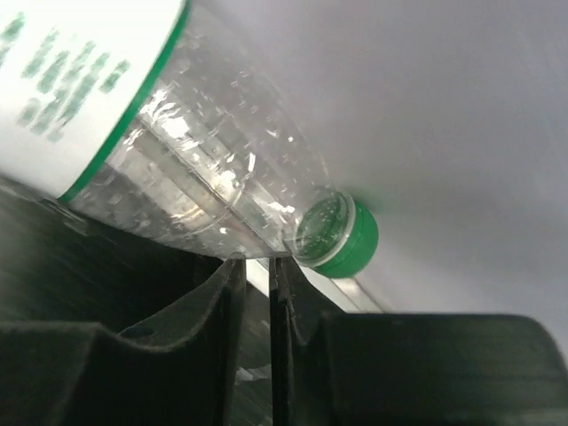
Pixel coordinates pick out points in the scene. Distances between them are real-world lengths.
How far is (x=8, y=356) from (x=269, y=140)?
4.31 inches

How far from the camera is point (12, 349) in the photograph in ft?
0.101

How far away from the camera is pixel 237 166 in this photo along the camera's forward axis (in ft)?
0.406

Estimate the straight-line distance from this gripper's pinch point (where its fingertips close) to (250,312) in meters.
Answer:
0.025

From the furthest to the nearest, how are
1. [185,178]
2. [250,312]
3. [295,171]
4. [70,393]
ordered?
[250,312] → [295,171] → [185,178] → [70,393]

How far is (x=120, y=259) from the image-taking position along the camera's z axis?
5.17 inches

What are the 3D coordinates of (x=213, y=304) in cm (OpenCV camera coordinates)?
(-1.7, 2.2, 9.0)

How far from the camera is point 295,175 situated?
138 mm

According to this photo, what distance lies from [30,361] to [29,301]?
0.350 feet

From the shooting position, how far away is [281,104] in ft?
0.441

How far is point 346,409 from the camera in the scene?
0.029 m

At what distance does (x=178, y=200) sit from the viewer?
11.6cm

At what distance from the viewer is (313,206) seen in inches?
5.58

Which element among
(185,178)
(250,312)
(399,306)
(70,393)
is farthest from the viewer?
(399,306)

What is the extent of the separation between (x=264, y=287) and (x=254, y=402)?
50 millimetres

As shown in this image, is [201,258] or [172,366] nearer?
[172,366]

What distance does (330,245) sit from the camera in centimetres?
14.2

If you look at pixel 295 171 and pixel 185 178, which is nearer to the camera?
pixel 185 178

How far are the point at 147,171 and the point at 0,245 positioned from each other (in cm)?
5.2

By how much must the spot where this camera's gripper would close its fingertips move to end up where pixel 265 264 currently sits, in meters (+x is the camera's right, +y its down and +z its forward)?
(0.003, 0.002, 0.005)

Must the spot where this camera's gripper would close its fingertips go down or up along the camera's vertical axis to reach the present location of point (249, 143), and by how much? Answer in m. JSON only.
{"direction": "up", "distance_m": 0.042}

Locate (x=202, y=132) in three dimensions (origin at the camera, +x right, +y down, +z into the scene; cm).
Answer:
(-2.5, -2.4, 11.6)

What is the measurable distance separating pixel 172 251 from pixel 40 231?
0.141 feet

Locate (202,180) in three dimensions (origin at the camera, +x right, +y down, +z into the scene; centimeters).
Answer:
(-2.5, -1.0, 11.7)

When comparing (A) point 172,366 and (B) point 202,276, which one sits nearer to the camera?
(A) point 172,366

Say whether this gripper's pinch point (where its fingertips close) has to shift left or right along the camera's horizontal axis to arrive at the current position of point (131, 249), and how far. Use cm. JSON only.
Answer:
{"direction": "left", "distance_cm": 4.2}

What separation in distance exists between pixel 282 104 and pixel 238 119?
1.9 centimetres
